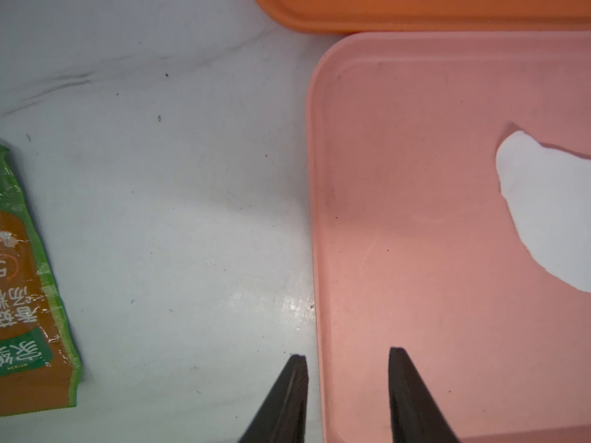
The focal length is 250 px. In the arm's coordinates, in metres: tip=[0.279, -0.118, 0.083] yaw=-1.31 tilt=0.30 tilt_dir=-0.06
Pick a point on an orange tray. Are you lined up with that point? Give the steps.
Orange tray: pixel (308, 16)
Going straight down, the gripper lands at: (320, 285)
Error right in the picture ≈ -0.006 m
Error up in the picture ≈ 0.141 m
Picture right, in the arm's axes = (cos(yaw), sin(yaw)) = (cos(-1.31), sin(-1.31)) = (0.258, -0.966)
Picture up, in the arm's axes = (-sin(yaw), cos(yaw)) = (0.966, 0.258)
Move = error right * picture right + error up * picture up = -0.006 * (0.258, -0.966) + 0.141 * (0.966, 0.258) = (0.135, 0.042) m
Goal = tip + move = (0.279, -0.118) + (0.135, 0.042) = (0.414, -0.076) m
Length of the move = sqrt(0.135^2 + 0.042^2) = 0.141 m
Lined up (within 0.02 m)? 0.141 >= 0.02, so no
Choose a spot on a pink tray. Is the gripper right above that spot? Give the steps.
Pink tray: pixel (542, 362)
Going straight down, the gripper lands at: (320, 285)
Error right in the picture ≈ 0.162 m
Error up in the picture ≈ -0.063 m
Picture right, in the arm's axes = (cos(yaw), sin(yaw)) = (cos(-1.31), sin(-1.31)) = (0.258, -0.966)
Picture up, in the arm's axes = (-sin(yaw), cos(yaw)) = (0.966, 0.258)
Move = error right * picture right + error up * picture up = 0.162 * (0.258, -0.966) + (-0.063) * (0.966, 0.258) = (-0.019, -0.173) m
Goal = tip + move = (0.279, -0.118) + (-0.019, -0.173) = (0.260, -0.291) m
Length of the move = sqrt((-0.019)^2 + (-0.173)^2) = 0.174 m
Lined up (within 0.02 m)? 0.174 >= 0.02, so no
